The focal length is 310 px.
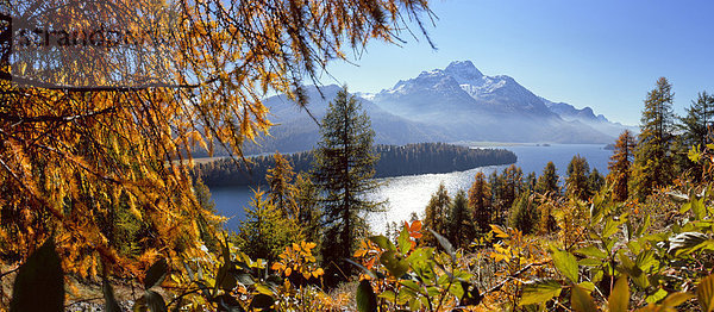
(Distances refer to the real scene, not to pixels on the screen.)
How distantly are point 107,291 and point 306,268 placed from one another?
180 cm

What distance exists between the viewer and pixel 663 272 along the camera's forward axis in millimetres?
908

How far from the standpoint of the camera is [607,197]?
1.39 meters

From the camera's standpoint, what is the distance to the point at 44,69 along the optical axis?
1.98m

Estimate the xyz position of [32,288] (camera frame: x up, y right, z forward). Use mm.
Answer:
(-133, -326, 315)

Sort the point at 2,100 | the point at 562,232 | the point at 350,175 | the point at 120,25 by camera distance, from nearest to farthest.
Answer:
1. the point at 2,100
2. the point at 120,25
3. the point at 562,232
4. the point at 350,175

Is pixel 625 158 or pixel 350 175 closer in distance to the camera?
pixel 350 175

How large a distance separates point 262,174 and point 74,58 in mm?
80121

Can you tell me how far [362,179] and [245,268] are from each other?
15099 millimetres

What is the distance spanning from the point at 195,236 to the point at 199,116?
0.77 meters

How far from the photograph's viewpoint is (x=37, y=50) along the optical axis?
1910 mm

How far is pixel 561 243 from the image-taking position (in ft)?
6.77

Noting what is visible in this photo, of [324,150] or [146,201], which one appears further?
[324,150]

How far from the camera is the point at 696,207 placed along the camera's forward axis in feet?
2.94

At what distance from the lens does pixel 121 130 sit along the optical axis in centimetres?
200

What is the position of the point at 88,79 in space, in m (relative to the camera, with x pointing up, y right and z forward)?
(0.51, -1.78, 2.08)

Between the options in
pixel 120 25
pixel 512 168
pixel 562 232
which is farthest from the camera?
pixel 512 168

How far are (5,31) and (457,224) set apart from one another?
104 ft

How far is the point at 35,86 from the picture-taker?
1.68 m

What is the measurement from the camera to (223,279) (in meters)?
0.68

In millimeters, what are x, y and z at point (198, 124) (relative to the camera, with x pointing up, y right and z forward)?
(203, -1025, 2023)

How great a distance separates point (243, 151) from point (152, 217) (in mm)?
665
